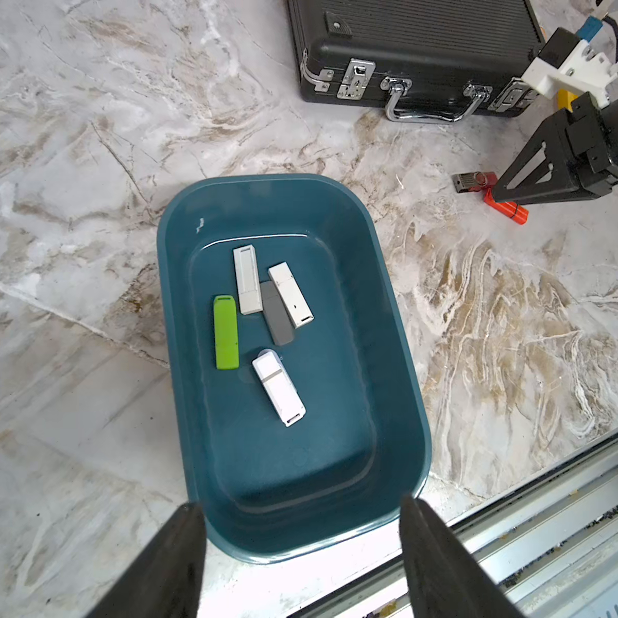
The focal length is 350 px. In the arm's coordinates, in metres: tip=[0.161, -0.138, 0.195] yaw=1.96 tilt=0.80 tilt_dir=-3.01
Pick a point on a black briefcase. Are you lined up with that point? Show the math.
Black briefcase: pixel (431, 61)
Where the gripper would land, going straight down: (244, 462)
Gap right in the image ≈ 0.164 m
Gap up in the image ≈ 0.358 m
Image right, in the arm's axes = (cos(yaw), sin(yaw)) = (cos(1.96), sin(1.96)) = (-0.379, 0.925)
Image up, in the arm's axes = (-sin(yaw), cos(yaw)) = (-0.925, -0.379)
Move = gap right * image right + gap up * image up = 0.164 * (-0.379, 0.925) + 0.358 * (-0.925, -0.379) = (-0.393, 0.016) m
Target = tip + move = (0.161, -0.138) + (-0.393, 0.016) = (-0.232, -0.122) m
Length of the move = sqrt((-0.393)^2 + 0.016^2) = 0.393 m
Lined up (within 0.02 m)? 0.393 >= 0.02, so no
